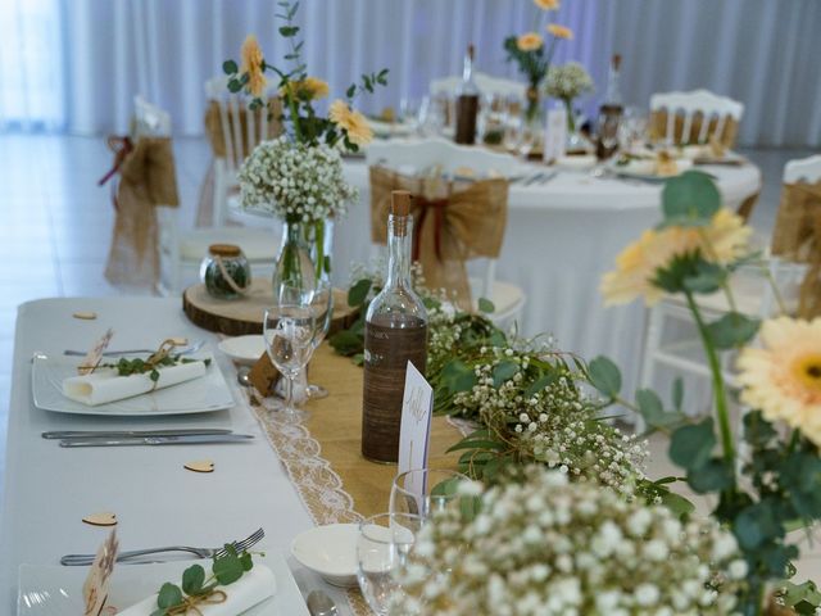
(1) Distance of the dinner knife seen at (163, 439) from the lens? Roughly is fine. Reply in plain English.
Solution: 6 feet.
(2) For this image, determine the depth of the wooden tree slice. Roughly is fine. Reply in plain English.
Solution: 7 feet, roughly.
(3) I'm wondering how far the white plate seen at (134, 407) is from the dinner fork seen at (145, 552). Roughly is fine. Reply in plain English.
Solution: Close to 1 foot.
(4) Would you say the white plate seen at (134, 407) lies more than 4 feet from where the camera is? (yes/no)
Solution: Yes
